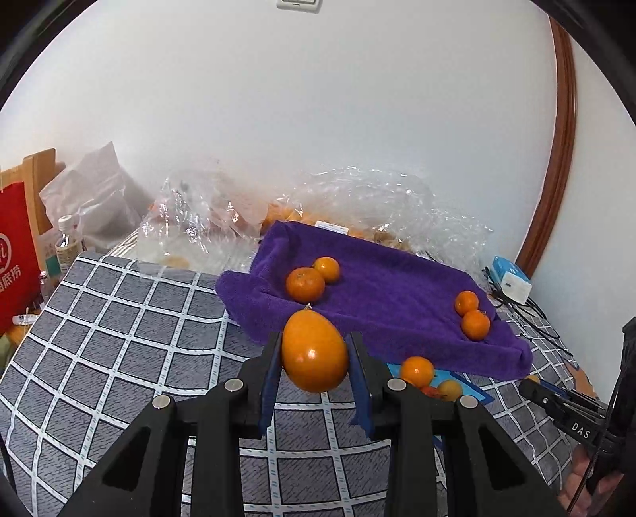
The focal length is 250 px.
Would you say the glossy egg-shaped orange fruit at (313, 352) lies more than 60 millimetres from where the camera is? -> Yes.
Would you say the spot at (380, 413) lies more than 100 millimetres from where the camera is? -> No.
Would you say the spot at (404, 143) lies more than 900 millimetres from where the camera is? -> No.
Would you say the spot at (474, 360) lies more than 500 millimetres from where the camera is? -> No.
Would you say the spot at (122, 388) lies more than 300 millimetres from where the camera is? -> No.
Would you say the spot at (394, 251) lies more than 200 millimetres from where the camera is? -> Yes.
